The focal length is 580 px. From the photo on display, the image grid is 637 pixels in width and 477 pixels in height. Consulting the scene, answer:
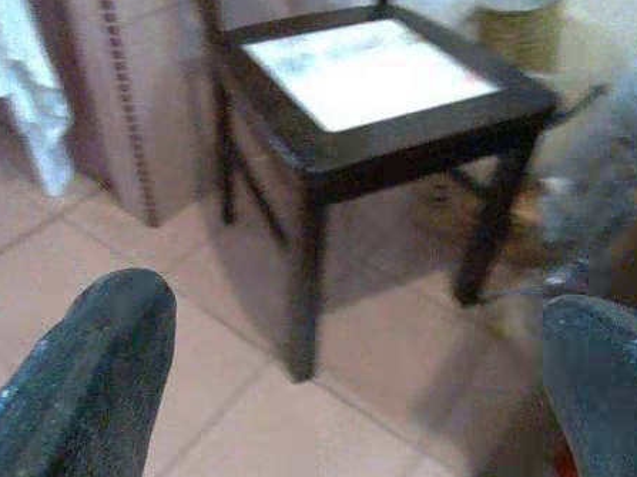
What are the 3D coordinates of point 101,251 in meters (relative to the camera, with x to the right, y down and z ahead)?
(-0.410, 0.024, 1.101)

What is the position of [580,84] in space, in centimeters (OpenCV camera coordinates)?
(44.4, -26.0, 99.3)

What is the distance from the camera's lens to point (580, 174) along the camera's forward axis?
0.938 meters

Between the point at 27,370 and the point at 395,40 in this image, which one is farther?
the point at 395,40

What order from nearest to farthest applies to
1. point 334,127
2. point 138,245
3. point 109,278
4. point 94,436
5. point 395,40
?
1. point 94,436
2. point 109,278
3. point 334,127
4. point 395,40
5. point 138,245

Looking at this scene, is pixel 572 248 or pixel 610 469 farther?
pixel 572 248

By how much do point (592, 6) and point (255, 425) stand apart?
34.93 inches

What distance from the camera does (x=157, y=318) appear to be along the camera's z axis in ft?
0.295

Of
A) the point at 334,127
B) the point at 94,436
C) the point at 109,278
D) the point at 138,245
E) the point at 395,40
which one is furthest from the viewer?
the point at 138,245

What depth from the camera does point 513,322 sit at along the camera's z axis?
971 millimetres

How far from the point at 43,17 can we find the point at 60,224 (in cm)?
38.5

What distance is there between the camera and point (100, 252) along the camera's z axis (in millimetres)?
1098

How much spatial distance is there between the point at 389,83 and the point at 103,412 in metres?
0.768

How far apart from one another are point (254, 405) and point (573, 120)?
2.277 feet

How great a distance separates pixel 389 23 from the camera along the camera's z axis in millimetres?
912

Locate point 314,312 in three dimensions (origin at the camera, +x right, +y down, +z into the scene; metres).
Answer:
(-0.005, 0.104, 0.812)

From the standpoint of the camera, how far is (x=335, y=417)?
2.896ft

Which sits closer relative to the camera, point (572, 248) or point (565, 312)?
point (565, 312)

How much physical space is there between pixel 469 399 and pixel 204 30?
70.0cm

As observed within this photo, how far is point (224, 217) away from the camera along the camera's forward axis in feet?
3.816

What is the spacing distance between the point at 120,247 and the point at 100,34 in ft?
1.294

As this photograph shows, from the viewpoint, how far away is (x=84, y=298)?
8.3cm

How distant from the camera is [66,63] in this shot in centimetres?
99.7
